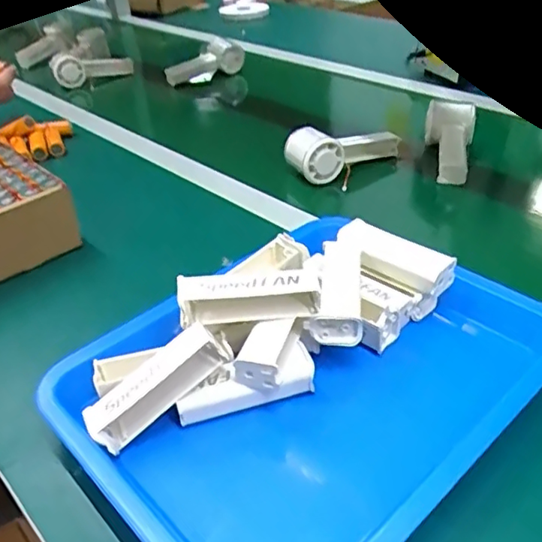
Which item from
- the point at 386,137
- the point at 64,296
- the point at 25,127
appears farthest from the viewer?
the point at 25,127

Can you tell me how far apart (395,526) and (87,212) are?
1.536 ft

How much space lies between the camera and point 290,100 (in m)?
1.522

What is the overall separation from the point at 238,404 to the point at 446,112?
0.565 m

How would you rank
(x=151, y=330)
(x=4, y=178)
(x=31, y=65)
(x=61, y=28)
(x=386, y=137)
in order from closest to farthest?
(x=151, y=330)
(x=4, y=178)
(x=386, y=137)
(x=31, y=65)
(x=61, y=28)

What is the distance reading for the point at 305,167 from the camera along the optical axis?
70.9 centimetres

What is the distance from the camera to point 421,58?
42.80 inches

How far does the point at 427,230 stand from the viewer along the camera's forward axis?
1261mm

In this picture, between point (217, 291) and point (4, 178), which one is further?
point (4, 178)

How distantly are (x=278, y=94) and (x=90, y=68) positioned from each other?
47.0cm

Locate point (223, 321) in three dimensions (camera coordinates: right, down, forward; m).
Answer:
(-0.035, 0.037, 0.416)

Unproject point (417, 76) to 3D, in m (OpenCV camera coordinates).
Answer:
(0.287, -0.381, 1.114)

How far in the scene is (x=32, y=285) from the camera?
0.631m

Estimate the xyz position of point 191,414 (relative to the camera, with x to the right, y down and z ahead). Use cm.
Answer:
(-5.5, 10.0, 39.5)

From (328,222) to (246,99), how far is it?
2.795ft

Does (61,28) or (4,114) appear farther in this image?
(61,28)

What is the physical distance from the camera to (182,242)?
30.97 inches

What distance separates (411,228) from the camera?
1.253 m

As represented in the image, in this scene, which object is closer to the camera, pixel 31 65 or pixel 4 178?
pixel 4 178

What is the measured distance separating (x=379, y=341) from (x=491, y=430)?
11.6 cm

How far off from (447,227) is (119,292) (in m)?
0.794

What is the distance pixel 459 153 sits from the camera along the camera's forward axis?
72.1 centimetres

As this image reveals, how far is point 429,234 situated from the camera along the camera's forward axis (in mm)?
1267
